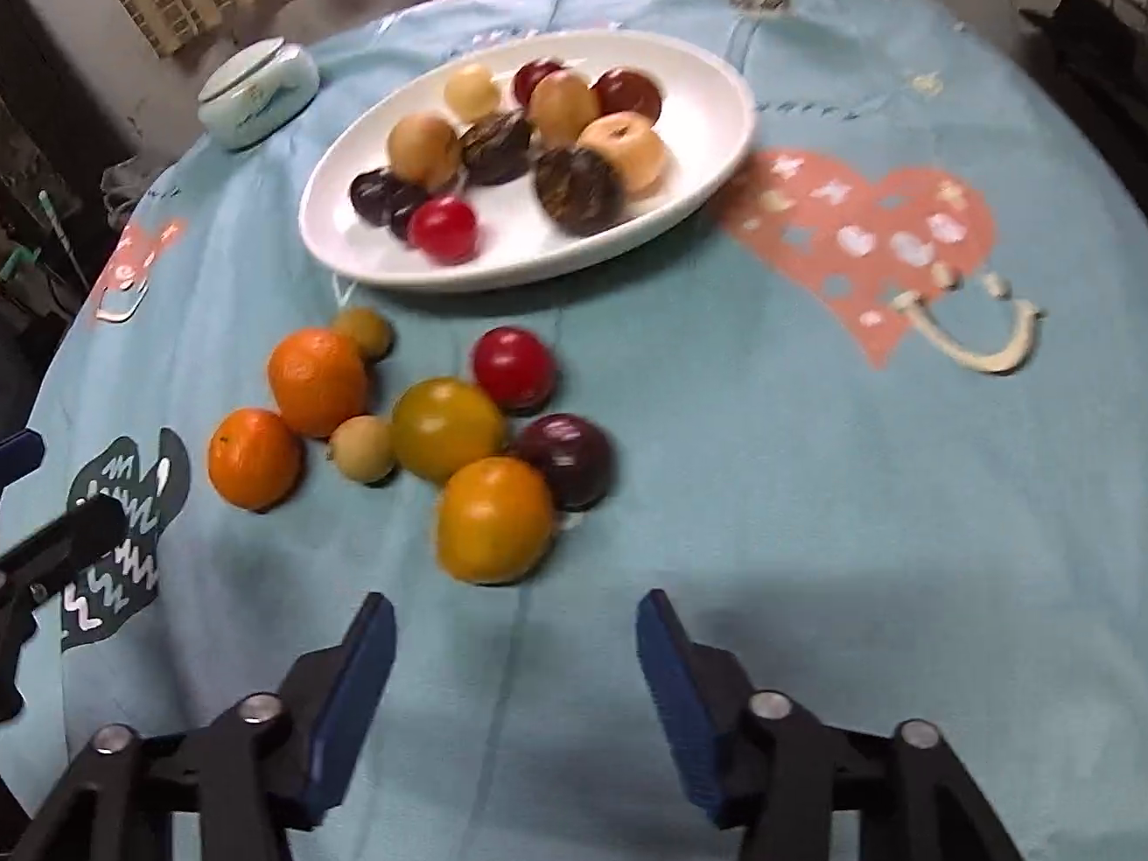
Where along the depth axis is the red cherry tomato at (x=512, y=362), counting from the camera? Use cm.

approx. 18.8 centimeters

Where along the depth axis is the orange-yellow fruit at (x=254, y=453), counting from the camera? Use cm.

approx. 20.3 centimeters

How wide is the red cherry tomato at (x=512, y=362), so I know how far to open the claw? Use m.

approx. 0.033 meters

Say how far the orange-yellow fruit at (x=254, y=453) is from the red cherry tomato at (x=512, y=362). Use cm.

approx. 11.2 centimeters

